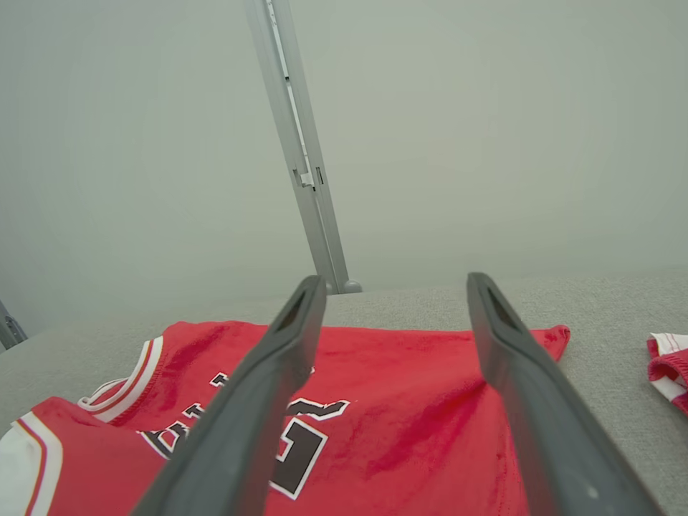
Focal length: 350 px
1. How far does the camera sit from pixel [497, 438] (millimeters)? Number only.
222
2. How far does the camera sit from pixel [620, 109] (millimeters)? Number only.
557
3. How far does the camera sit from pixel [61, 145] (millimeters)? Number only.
848
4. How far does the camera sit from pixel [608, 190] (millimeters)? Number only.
612
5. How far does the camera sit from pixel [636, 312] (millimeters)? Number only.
323
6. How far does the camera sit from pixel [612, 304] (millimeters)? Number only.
345
